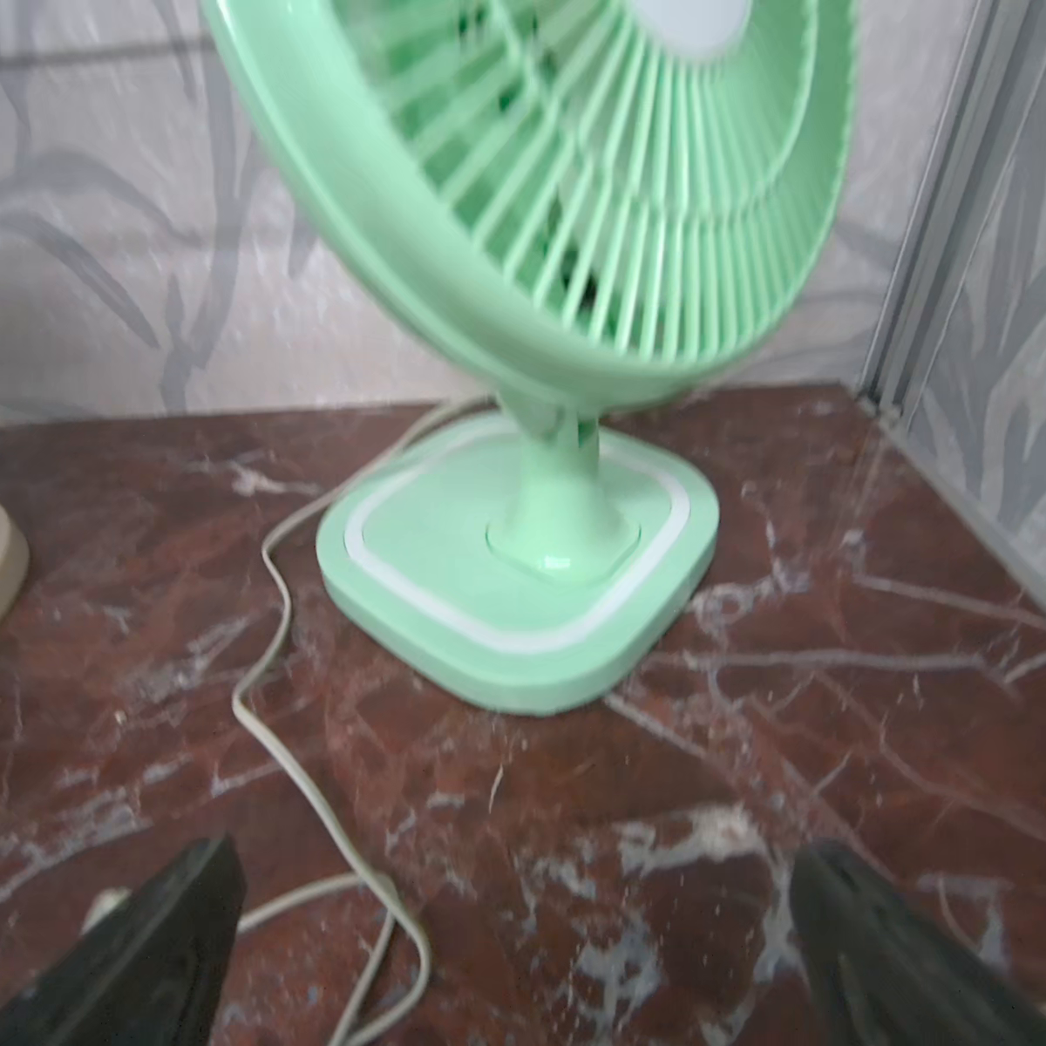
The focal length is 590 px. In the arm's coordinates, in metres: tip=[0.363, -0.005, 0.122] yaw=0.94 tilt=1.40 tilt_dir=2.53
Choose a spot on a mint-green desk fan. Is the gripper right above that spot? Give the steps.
Mint-green desk fan: pixel (535, 299)
Spot straight below the gripper: below the image
Error right in the image ≈ 0.008 m
Error up in the image ≈ 0.094 m
Image right, in the arm's axes = (cos(yaw), sin(yaw)) = (cos(0.94), sin(0.94)) = (0.590, 0.808)
Image up, in the arm's axes = (-sin(yaw), cos(yaw)) = (-0.808, 0.590)
Move = error right * image right + error up * image up = 0.008 * (0.590, 0.808) + 0.094 * (-0.808, 0.590) = (-0.071, 0.062) m
New position = tip + move = (0.363, -0.005) + (-0.071, 0.062) = (0.292, 0.057) m
Distance to move = sqrt((-0.071)^2 + 0.062^2) = 0.094 m
Lined up (within 0.02 m)? 0.094 >= 0.02, so no
